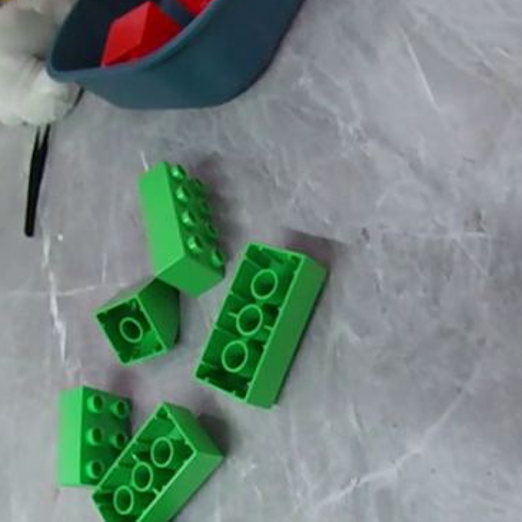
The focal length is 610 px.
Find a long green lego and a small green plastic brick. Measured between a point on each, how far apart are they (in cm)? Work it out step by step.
Long green lego: pixel (185, 252), depth ≈ 26.5 cm
Small green plastic brick: pixel (256, 333), depth ≈ 24.8 cm
Gap across the image ≈ 5.1 cm
Depth gap = 26.5 - 24.8 = 1.7 cm
Total distance = √(gap across the image² + depth gap²) = √(5.1² + 1.7²) = 5.4 cm
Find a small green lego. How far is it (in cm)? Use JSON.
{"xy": [93, 415], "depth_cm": 27.7}
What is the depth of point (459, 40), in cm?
26.2
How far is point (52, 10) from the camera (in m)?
0.36
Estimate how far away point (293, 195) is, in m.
0.28
